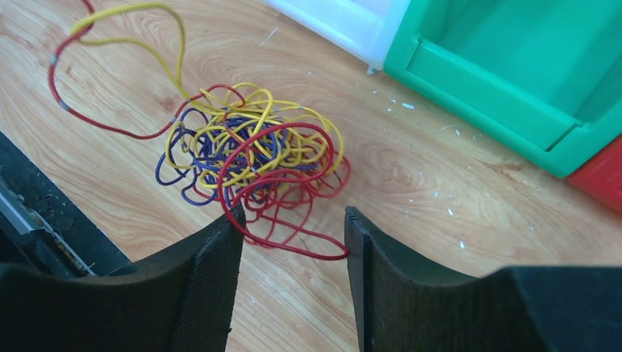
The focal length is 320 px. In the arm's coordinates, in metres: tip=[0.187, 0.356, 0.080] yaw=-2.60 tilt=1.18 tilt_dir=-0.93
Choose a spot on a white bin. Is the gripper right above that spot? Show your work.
White bin: pixel (357, 23)
Going straight down, the gripper lands at: (322, 233)
Gap right in the picture ~ 0.033 m
Gap up in the picture ~ 0.129 m
Picture right, in the arm's axes = (cos(yaw), sin(yaw)) = (cos(-2.60), sin(-2.60)) = (-0.857, -0.516)
Picture up, in the arm's axes = (-sin(yaw), cos(yaw)) = (0.516, -0.857)
Move = gap right * picture right + gap up * picture up = 0.033 * (-0.857, -0.516) + 0.129 * (0.516, -0.857) = (0.038, -0.128) m
Goal = tip + move = (0.187, 0.356) + (0.038, -0.128) = (0.225, 0.228) m
Distance to move = sqrt(0.038**2 + (-0.128)**2) = 0.134 m
Lined up (within 0.02 m)? 0.134 >= 0.02, so no
